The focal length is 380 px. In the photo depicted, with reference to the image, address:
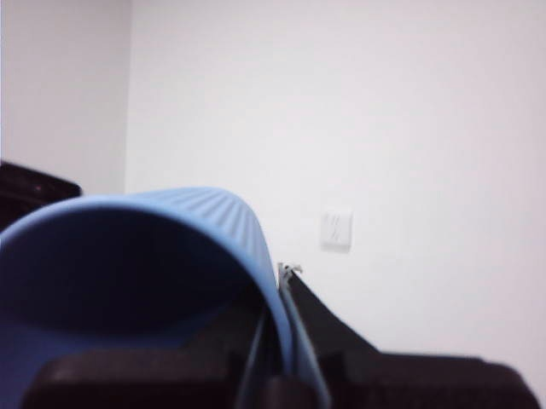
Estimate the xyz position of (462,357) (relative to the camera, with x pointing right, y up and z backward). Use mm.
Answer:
(28, -24, -60)

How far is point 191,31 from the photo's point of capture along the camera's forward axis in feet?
3.648

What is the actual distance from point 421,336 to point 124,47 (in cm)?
113.3

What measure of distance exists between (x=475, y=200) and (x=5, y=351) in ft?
2.759

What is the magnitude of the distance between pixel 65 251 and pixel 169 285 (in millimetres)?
72

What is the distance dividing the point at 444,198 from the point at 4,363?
2.759 ft

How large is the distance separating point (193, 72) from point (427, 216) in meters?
0.759

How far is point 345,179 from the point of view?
3.095 ft

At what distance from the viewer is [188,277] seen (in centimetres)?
19.6

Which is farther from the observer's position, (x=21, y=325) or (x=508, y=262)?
(x=508, y=262)

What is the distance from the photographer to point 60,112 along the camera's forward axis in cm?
104.0

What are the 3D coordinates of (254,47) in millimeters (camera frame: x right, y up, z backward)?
(-67, 418, -1033)

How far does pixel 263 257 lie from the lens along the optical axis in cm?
11.2

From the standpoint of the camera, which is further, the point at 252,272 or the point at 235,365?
the point at 252,272

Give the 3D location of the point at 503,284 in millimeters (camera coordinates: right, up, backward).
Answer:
(443, -161, -765)

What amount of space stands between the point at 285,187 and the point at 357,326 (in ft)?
1.300

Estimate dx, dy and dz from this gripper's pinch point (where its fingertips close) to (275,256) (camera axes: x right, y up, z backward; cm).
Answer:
(-1.0, -12.2, -92.1)

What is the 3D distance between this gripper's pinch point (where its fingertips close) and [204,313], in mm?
70

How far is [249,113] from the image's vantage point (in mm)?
1053

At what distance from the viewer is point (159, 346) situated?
0.156 meters

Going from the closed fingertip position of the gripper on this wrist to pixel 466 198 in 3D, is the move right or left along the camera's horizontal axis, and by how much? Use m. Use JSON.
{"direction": "right", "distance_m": 0.388}

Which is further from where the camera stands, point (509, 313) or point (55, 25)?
point (55, 25)

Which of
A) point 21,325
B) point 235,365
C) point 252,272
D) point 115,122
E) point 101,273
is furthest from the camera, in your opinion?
point 115,122

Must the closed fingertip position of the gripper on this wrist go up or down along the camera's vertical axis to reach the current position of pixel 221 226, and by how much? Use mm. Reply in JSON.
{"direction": "up", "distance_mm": 20}

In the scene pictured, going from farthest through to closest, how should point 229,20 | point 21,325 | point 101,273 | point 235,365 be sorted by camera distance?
point 229,20 → point 101,273 → point 21,325 → point 235,365

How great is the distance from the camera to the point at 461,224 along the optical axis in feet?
2.653

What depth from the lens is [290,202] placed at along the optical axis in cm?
102.0
